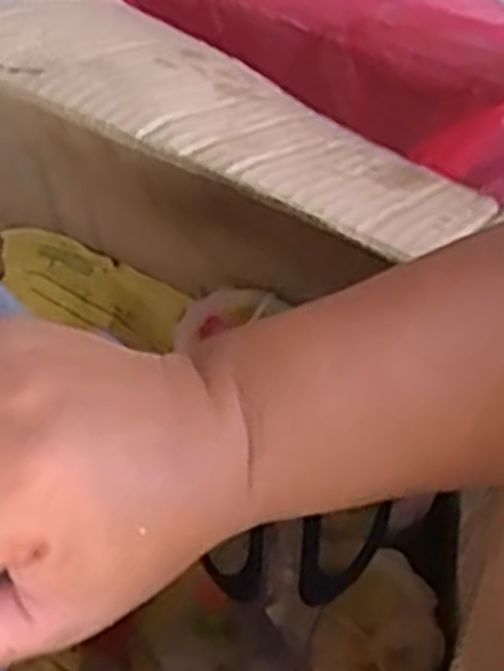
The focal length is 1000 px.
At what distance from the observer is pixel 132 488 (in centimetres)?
25.2

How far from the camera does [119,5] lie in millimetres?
546

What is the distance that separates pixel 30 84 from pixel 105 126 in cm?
4.5

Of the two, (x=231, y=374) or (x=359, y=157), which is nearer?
(x=231, y=374)

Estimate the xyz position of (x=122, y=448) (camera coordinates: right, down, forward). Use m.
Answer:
(-0.033, 0.028, 0.255)

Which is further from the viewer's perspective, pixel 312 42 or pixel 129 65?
pixel 312 42

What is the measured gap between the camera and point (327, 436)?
287 millimetres

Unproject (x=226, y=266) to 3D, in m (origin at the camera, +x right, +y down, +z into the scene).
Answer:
(-0.013, -0.034, 0.487)

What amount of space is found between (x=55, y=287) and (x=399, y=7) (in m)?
0.241

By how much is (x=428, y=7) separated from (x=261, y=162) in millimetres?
161

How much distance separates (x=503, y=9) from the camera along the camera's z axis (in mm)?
500

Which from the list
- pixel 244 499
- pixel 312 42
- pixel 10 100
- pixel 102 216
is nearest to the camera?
pixel 244 499

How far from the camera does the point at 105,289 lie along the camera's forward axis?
551mm

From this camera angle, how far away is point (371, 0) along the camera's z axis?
20.63 inches

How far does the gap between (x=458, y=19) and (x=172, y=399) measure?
1.047ft

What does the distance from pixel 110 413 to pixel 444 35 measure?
33.8 centimetres

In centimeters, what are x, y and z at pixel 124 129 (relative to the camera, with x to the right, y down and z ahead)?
(-5.4, -8.8, 41.9)

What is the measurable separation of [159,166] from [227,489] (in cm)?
18.8

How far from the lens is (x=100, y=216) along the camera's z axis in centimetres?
50.8

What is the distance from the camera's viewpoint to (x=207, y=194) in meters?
0.416

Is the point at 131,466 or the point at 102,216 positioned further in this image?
the point at 102,216

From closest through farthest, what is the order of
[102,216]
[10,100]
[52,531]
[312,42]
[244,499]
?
[52,531], [244,499], [10,100], [102,216], [312,42]

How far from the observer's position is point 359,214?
404 mm
